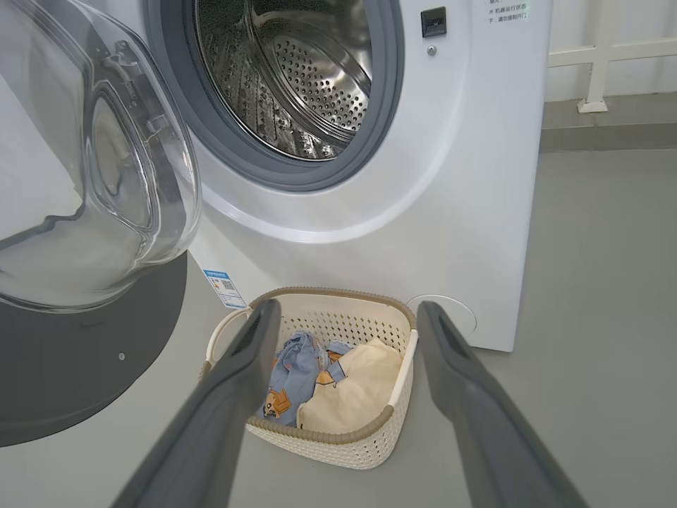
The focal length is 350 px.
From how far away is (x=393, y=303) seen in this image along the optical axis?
49.2cm

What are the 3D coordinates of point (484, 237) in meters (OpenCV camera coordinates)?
(0.166, -0.019, 0.392)

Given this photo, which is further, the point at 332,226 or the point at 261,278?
the point at 261,278

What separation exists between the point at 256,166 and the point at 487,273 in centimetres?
33.6

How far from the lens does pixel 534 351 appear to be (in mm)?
515

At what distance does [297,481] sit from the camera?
1.488 feet

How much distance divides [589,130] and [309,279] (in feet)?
2.819

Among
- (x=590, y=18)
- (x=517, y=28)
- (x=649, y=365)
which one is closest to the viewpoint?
(x=517, y=28)

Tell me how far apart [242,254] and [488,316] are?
1.326 feet

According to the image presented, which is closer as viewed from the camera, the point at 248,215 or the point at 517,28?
the point at 517,28

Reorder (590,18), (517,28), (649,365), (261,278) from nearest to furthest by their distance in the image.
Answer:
(517,28), (649,365), (261,278), (590,18)

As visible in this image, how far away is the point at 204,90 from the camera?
461 millimetres

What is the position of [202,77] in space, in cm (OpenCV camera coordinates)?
(-18.0, -23.4, 45.4)

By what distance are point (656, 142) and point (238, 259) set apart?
3.436 feet

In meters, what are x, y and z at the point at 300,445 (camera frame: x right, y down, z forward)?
(-0.046, 0.230, 0.415)

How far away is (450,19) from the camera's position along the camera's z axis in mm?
288

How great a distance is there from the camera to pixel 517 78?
0.286 meters

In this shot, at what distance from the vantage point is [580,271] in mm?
611

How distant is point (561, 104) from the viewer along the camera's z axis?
101.2 centimetres

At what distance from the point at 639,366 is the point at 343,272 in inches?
16.72

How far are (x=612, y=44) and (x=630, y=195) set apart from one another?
16.78 inches

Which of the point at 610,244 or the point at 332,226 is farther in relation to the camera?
the point at 610,244

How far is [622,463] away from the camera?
0.379m
